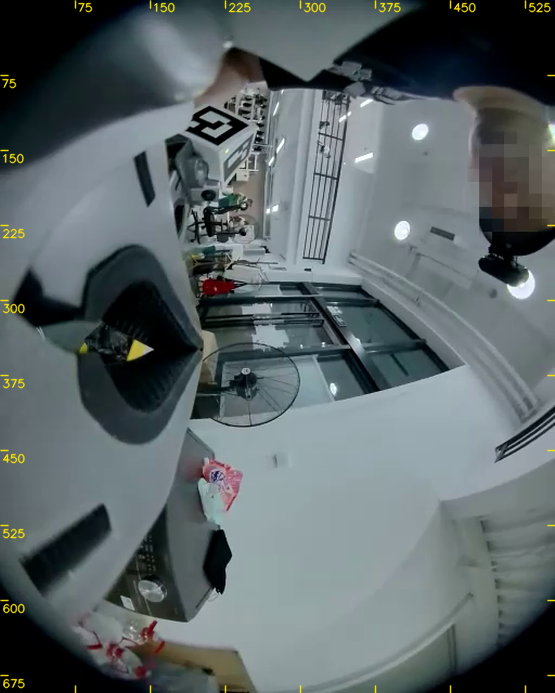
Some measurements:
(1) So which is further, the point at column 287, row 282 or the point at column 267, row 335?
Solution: The point at column 287, row 282 is further away.
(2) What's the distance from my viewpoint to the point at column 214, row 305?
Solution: About 3.09 meters from the camera.
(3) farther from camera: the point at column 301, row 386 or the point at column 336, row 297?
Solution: the point at column 336, row 297
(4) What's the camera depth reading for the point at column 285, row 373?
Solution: Roughly 1.94 meters from the viewpoint.
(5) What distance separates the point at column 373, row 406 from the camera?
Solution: Looks like 1.38 meters.
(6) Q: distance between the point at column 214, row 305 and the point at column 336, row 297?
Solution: Just about 2.78 meters.
